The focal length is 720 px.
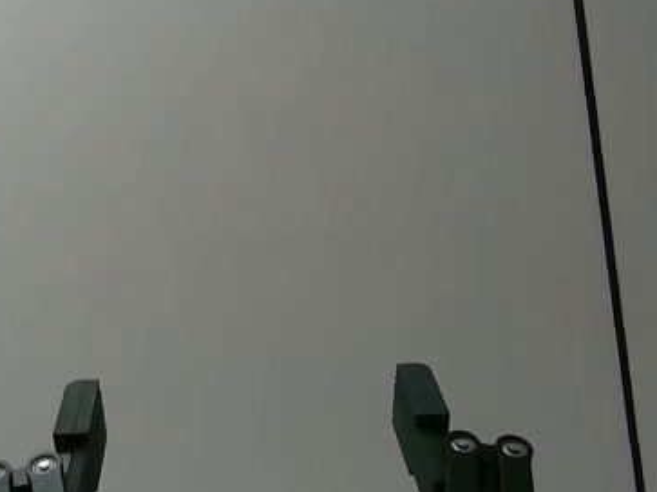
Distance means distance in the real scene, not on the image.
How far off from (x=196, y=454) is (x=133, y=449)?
4.7 cm

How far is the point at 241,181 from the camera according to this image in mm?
410

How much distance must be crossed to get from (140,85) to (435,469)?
1.068 feet

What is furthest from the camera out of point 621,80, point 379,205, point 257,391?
point 257,391

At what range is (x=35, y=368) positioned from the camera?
0.478 metres

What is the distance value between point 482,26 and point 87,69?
0.232m

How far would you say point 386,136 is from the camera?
1.257 feet

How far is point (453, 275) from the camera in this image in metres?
0.391

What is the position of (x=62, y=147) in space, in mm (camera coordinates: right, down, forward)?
(-170, -63, 435)

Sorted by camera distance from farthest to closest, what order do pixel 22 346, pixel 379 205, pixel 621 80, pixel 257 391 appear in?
pixel 22 346 → pixel 257 391 → pixel 379 205 → pixel 621 80

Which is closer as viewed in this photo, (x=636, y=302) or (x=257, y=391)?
(x=636, y=302)

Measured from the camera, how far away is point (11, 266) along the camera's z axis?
466mm

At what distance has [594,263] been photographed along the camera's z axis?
37.1 centimetres

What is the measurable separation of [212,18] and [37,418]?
30.1cm

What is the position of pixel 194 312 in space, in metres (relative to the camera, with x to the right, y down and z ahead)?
(-0.083, 0.040, 0.436)

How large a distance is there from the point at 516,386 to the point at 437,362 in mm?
41

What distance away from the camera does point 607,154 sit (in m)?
0.358

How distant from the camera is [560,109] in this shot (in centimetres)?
35.9

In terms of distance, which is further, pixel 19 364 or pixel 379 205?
pixel 19 364

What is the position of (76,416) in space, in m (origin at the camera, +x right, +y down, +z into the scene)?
(-0.052, 0.036, 0.146)

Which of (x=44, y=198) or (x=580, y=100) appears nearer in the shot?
(x=580, y=100)

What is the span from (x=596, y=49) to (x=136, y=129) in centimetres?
25.3

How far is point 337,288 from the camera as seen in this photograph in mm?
409
